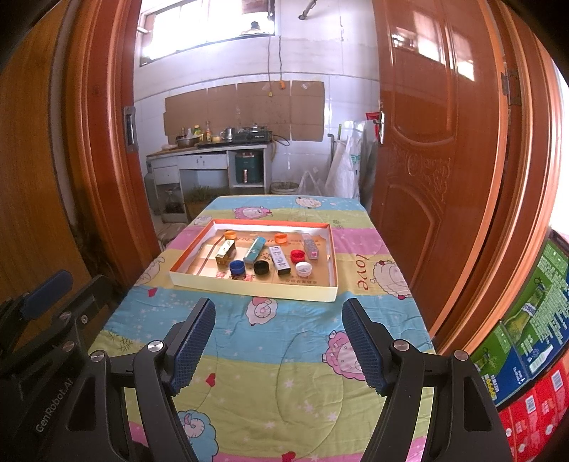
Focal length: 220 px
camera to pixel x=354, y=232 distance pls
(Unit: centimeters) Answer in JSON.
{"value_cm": 55.8}
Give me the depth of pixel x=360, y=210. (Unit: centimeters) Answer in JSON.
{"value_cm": 69.5}
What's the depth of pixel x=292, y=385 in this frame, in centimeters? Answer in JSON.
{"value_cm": 22.5}
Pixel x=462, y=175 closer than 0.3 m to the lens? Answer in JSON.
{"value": false}
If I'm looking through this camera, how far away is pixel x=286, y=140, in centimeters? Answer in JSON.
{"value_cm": 207.0}
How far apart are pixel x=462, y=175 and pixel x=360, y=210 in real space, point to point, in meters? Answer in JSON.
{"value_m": 0.363}
